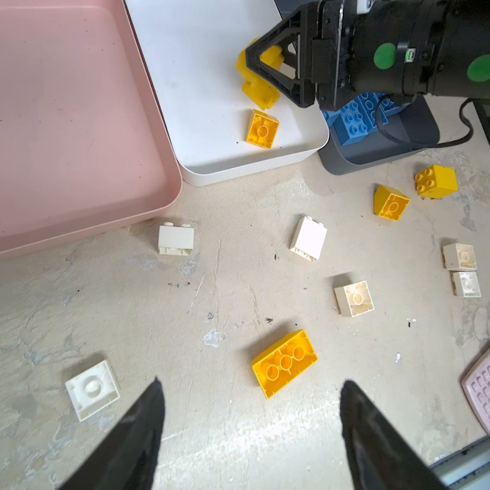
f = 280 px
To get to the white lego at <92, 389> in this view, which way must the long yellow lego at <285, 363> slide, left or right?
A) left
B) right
A
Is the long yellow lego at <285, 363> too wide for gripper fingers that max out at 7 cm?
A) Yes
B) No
B
